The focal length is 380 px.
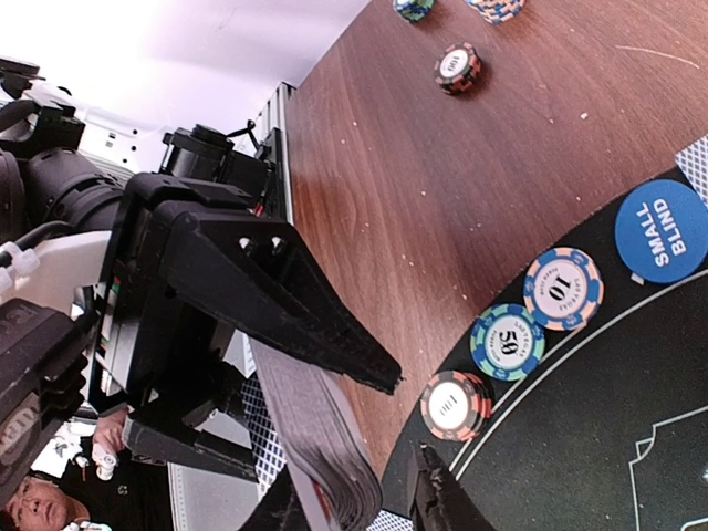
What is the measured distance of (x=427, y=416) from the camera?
0.668 feet

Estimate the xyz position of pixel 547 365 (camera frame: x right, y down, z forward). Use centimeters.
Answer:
(9.4, 5.1, 16.7)

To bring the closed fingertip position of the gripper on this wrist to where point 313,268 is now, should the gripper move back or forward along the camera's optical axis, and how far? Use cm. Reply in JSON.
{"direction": "forward", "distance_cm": 4.7}

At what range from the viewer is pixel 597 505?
0.124 metres

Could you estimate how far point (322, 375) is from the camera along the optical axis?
0.103 m

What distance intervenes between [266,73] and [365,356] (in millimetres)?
587

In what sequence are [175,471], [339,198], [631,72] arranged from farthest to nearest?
[175,471] → [339,198] → [631,72]

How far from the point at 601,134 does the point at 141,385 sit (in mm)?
248

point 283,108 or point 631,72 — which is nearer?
point 631,72

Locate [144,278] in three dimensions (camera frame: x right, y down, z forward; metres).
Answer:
(-0.065, 0.005, 0.101)

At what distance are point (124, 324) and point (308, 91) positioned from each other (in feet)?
1.491

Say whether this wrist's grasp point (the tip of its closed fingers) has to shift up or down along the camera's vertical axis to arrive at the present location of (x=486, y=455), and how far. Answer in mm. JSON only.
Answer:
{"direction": "down", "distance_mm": 50}

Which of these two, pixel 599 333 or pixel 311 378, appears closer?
pixel 311 378

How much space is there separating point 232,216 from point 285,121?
443 millimetres

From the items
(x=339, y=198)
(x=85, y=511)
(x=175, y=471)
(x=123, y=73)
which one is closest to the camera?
(x=339, y=198)

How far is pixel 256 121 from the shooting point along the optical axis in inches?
24.70

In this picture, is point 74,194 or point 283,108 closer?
point 74,194

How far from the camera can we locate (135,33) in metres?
0.439

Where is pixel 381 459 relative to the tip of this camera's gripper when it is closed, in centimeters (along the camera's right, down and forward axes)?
(1.3, 8.2, 14.4)

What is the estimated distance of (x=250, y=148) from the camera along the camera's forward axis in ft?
1.881

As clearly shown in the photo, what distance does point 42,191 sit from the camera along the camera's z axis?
129 millimetres

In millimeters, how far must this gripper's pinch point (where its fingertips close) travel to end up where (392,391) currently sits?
26

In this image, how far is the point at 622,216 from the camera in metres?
0.149

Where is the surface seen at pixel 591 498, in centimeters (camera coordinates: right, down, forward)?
(10.8, 11.0, 12.8)

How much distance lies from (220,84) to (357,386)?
0.544 m

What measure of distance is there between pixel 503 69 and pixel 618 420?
0.760 ft

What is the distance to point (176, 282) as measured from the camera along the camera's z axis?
0.324 feet
